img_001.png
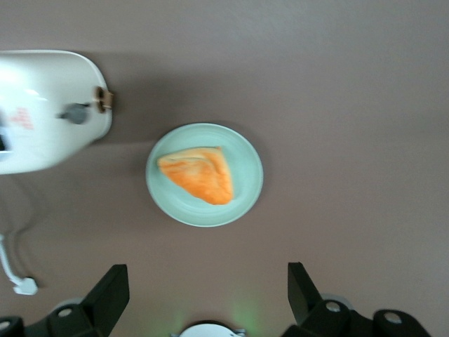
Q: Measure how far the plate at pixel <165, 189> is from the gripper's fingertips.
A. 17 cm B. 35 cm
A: B
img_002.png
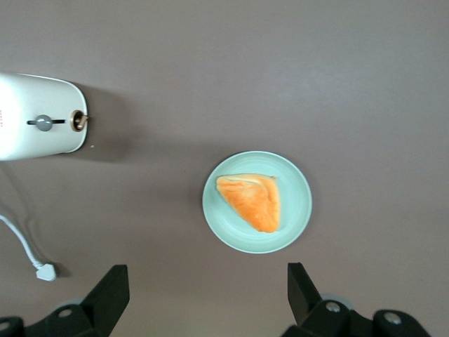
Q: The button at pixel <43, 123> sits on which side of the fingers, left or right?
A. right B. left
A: B
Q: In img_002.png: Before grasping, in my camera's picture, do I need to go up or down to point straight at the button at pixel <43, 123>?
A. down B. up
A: B
